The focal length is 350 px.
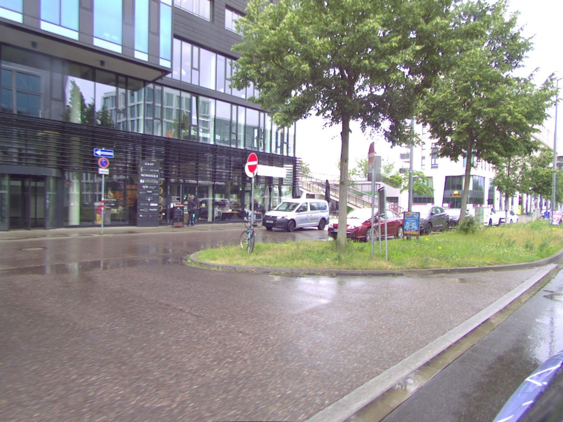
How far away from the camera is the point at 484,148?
17.9 meters

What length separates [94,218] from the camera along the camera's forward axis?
17.8m

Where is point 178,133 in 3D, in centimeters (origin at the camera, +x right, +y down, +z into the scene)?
(-716, -521, 2381)

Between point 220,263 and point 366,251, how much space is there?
13.6 ft

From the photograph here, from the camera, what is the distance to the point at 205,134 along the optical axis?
2356cm

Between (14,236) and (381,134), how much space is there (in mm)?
13804

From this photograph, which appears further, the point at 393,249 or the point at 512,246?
the point at 512,246

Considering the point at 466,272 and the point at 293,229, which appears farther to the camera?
the point at 293,229

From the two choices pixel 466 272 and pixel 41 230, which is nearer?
pixel 466 272

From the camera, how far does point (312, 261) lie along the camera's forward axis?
27.8 ft

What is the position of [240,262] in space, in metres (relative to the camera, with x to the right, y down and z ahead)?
(-0.99, 1.19, 8.38)

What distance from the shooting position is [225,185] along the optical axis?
98.4 ft

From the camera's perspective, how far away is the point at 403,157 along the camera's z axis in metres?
69.2

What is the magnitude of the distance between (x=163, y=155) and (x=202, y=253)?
1148 cm

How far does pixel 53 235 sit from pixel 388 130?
1325 cm

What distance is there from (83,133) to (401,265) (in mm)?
15755

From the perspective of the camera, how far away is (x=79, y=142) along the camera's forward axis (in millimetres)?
16960

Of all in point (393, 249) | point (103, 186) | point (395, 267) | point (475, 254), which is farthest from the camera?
point (103, 186)

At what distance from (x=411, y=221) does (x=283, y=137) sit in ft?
43.6

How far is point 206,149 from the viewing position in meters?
21.7

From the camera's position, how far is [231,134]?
23701 mm

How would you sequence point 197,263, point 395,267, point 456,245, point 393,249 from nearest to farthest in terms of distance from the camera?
point 395,267 → point 197,263 → point 393,249 → point 456,245

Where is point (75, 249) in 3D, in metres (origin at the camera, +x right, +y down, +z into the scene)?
(-6.30, 1.14, 10.25)
